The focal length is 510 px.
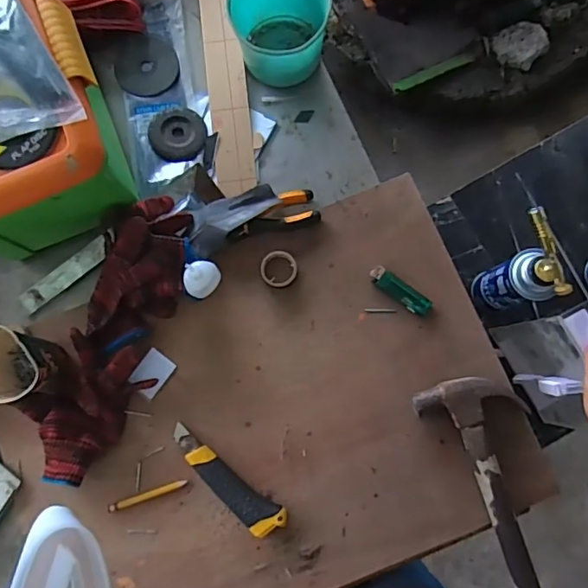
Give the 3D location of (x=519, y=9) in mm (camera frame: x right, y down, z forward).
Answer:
(597, -753, 1351)

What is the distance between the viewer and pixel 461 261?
0.83 meters

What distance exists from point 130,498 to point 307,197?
1.388 ft

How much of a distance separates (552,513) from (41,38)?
4.634 feet

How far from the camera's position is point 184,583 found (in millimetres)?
598

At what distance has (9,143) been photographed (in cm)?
48.4

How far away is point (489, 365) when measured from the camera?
2.029 ft

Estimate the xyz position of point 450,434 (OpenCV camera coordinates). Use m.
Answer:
(0.181, 0.163, 0.606)

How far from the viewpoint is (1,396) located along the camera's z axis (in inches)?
21.95

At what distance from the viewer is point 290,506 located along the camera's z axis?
0.61 metres

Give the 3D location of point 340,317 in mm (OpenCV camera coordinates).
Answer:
(57, 29, 637)

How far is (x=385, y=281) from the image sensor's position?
62.9cm

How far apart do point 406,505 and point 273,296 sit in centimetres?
28.9

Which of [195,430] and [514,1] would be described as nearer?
[195,430]

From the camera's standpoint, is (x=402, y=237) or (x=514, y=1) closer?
(x=402, y=237)

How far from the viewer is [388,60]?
133.4 centimetres

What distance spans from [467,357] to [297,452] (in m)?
0.23

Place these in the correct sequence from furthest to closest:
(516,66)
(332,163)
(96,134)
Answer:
(516,66)
(332,163)
(96,134)

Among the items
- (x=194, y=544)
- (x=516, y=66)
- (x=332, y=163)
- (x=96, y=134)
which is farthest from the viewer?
(x=516, y=66)

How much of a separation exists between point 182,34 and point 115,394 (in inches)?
19.55

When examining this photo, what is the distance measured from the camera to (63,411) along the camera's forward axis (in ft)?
1.99

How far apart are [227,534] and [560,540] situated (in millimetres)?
1044

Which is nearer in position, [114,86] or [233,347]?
[233,347]
